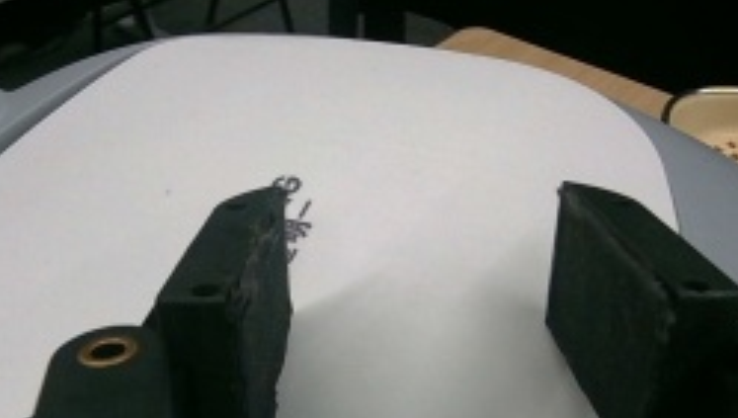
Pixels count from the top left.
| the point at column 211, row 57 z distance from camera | 7.3 inches |
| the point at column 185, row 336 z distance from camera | 2.9 inches |
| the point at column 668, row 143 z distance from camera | 6.1 inches |
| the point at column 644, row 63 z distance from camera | 46.7 inches |
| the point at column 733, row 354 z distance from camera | 2.9 inches |
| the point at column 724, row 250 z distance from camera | 4.9 inches |
